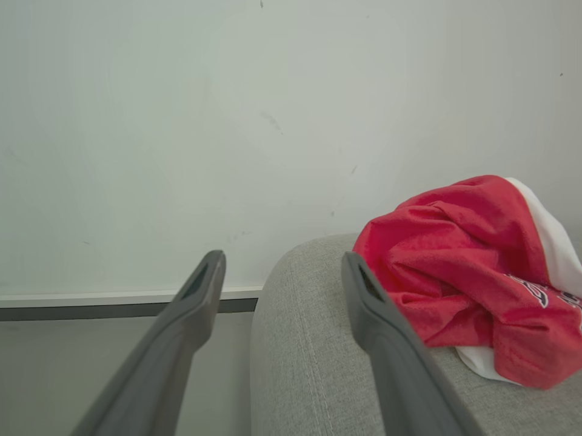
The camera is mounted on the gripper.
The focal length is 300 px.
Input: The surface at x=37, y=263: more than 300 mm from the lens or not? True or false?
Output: True.
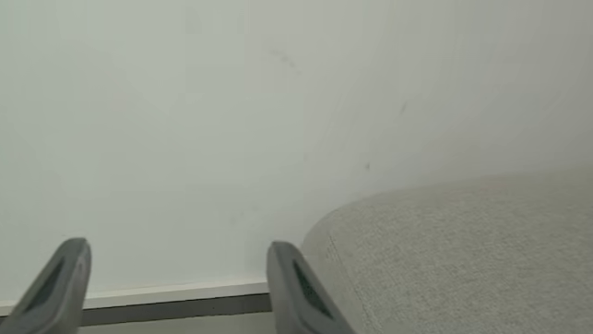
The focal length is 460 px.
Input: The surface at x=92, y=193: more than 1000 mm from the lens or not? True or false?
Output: False.
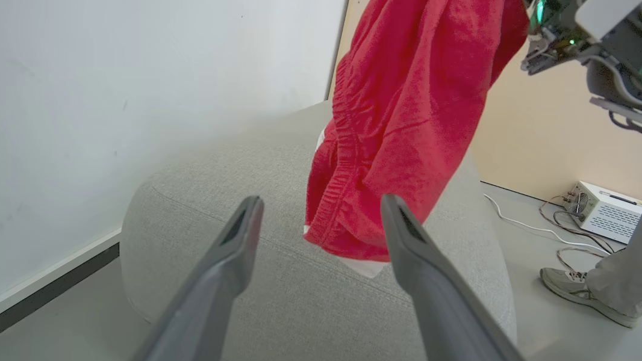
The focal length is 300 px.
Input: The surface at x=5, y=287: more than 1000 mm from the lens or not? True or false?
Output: False.
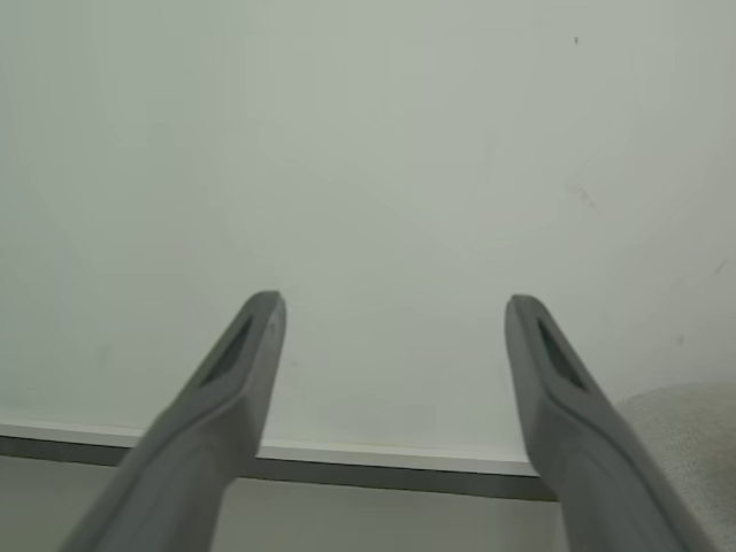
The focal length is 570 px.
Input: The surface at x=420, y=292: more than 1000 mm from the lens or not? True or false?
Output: False.
